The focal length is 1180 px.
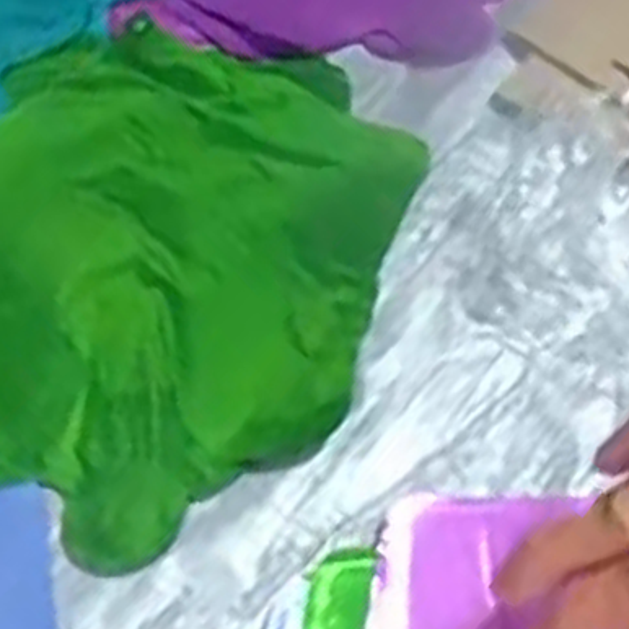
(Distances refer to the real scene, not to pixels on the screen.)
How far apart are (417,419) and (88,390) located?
0.126 meters

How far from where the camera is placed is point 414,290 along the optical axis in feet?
1.536

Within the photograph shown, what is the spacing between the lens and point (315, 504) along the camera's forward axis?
42.0 centimetres

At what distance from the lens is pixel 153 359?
1.511 feet

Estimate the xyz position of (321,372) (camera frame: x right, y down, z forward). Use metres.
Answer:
(0.003, 0.021, 0.442)

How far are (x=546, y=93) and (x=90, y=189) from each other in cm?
20.6

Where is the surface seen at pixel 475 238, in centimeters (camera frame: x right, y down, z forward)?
(6.5, -3.1, 48.2)

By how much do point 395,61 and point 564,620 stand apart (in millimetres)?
312

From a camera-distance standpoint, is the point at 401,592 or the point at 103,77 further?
the point at 103,77

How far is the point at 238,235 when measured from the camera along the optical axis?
49.2 centimetres

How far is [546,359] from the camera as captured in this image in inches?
17.64

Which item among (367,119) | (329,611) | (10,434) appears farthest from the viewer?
(367,119)

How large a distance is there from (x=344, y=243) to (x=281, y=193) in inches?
1.64

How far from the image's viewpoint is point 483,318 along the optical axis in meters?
0.458

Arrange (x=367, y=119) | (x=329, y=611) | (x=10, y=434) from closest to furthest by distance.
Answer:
(x=329, y=611), (x=10, y=434), (x=367, y=119)

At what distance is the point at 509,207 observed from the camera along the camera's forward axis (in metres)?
0.457

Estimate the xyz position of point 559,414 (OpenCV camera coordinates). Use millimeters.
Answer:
(90, 37, 436)

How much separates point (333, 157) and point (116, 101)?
0.352 feet

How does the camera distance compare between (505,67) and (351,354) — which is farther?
(505,67)

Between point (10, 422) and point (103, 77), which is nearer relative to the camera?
point (10, 422)

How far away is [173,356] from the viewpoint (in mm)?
460

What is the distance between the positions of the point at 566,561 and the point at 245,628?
12.4 cm

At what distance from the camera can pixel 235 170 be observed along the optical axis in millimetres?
512
